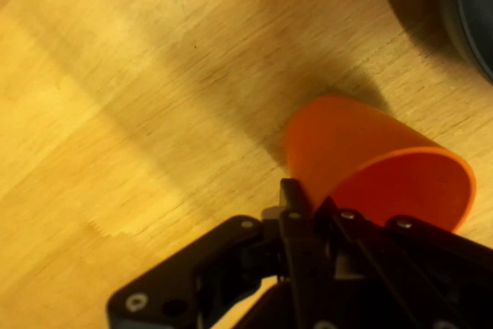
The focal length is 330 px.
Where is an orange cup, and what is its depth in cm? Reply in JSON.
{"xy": [363, 161], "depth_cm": 13.7}
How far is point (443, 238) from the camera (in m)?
0.11
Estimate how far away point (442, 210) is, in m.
0.17
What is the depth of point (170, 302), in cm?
8.5
